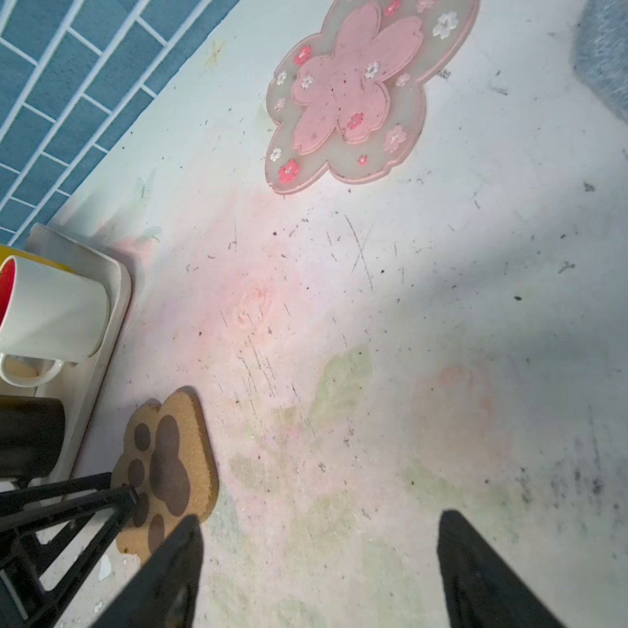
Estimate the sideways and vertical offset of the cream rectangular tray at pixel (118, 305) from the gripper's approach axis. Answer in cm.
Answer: left: 19.5, down: 5.3
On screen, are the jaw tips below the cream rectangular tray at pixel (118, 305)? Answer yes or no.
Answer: yes
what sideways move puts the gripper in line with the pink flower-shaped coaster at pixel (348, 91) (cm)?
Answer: right: 2.3
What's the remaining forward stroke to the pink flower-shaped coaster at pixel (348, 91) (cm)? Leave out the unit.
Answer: 21.5
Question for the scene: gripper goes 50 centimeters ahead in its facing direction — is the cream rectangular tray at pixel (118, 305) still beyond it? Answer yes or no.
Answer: no
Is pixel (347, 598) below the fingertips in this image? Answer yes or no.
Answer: yes
